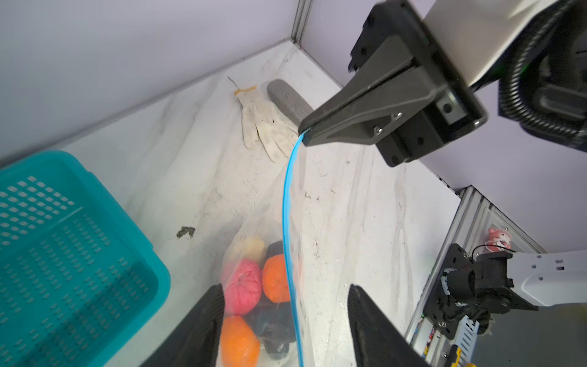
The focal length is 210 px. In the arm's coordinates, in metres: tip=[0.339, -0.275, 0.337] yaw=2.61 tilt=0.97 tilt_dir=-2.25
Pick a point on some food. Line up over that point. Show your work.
Food: at (243, 353)
Where the gripper would land: (247, 300)
Offset right in the image: about -0.006 m
Offset up in the image: about -0.053 m
Image right, in the arm's axes = (cos(yaw), sin(yaw)) = (cos(2.61), sin(2.61)) = (-0.862, 0.507)
Image up, in the arm's axes = (-sin(yaw), cos(yaw)) = (-0.507, -0.862)
Move = offset right * image right + offset up * image up = -0.006 * (-0.862, 0.507) + (-0.053) * (-0.507, -0.862) = (0.032, 0.043) m
Goal = tip + move = (0.339, -0.275) + (0.032, 0.043) = (0.371, -0.232) m
Distance to move = sqrt(0.032^2 + 0.043^2) = 0.054 m
Lined up to begin with (within 0.02 m)? 0.054 >= 0.02, so no
